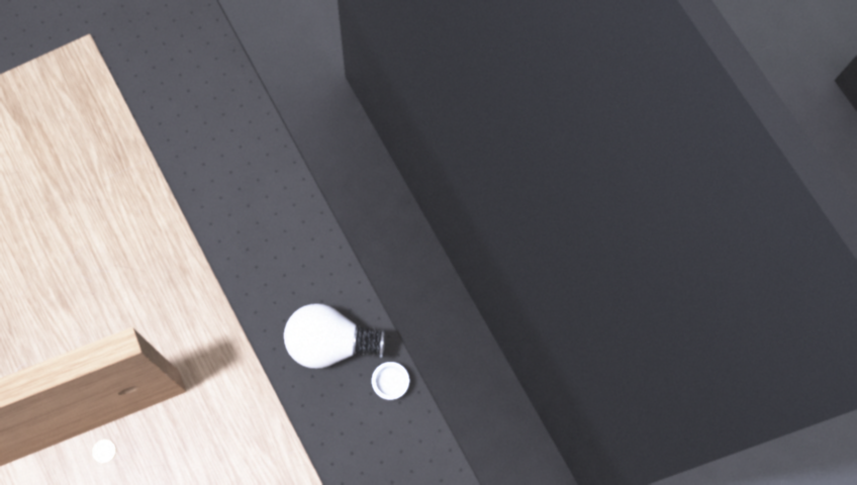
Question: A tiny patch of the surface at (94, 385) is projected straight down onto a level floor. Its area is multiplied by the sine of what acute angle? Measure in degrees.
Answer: 0°

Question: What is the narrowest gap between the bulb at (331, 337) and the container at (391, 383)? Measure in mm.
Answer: 7 mm

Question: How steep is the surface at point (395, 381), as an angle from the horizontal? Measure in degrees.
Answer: 0°

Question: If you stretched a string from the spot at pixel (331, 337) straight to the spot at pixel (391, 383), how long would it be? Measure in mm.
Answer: 75 mm

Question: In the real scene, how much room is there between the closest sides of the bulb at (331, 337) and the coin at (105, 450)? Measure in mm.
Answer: 169 mm

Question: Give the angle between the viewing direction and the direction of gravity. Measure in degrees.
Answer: 18°

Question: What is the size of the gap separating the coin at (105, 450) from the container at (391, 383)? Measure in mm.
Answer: 227 mm

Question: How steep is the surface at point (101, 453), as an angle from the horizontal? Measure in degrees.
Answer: 0°

